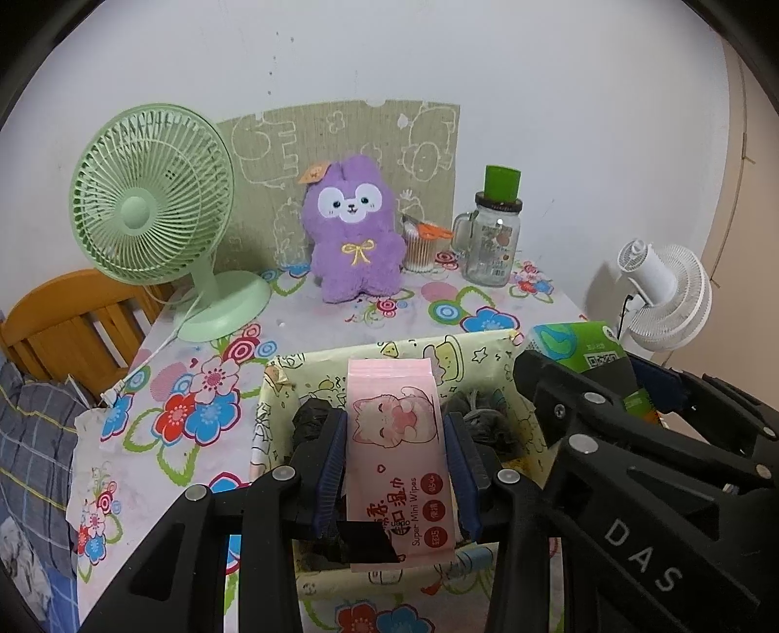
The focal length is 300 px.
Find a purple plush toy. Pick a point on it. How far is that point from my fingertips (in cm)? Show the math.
Where the fingertips would meet: at (392, 418), depth ≈ 13.1 cm
Purple plush toy: at (347, 210), depth ≈ 38.0 cm
Ahead = object depth − fingertip depth = 38.0 − 13.1 = 24.9 cm
Right of the fingertips ≈ -6.2 cm
Down from the fingertips ≈ -21.3 cm
Total distance = √(ahead² + right² + down²) = √(24.9² + (-6.2)² + (-21.3)²) = 33.3 cm
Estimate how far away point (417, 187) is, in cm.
46.7
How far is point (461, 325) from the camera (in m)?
0.385
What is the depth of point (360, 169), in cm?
39.8
